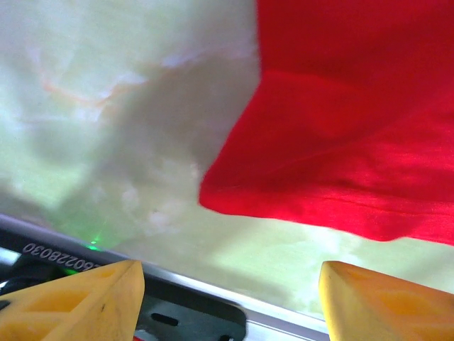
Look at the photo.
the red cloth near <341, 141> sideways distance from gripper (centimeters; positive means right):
4.3
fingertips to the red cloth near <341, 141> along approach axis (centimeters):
3.2
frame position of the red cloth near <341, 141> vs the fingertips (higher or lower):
higher
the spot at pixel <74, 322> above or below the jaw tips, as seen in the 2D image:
below
